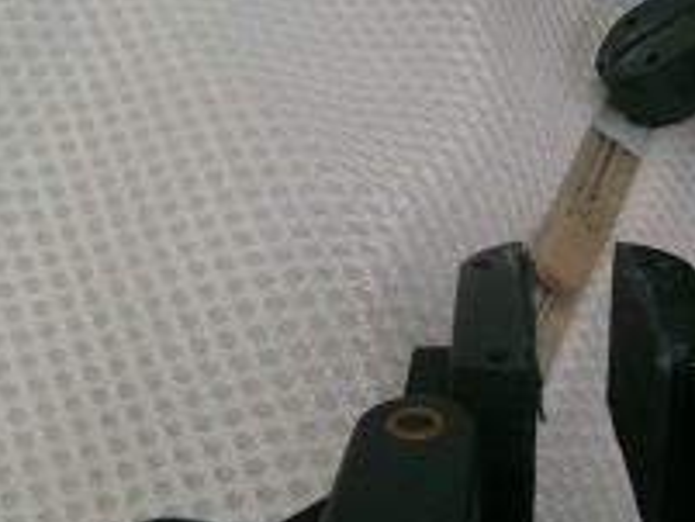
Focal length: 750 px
Q1. Between the point @ (565, 247) and point (423, 499), which is nearer the lens?
A1. point (423, 499)

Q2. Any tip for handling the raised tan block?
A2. Line the jaws up on either side of it and close gently so it isn't knocked or forced.

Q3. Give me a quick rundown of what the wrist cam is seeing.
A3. The view looks down on a pale, translucent surface with a repeating dot texture, like bubble wrap. Dark gripper jaws come in from the bottom right, near a long tan strip with a raised tan block on it. Another dark rounded part sits at the far end of the strip, in the top right corner.

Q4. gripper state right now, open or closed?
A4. Open, with a visible gap.

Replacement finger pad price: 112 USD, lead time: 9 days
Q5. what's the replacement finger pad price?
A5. The replacement finger pad costs 112 USD.

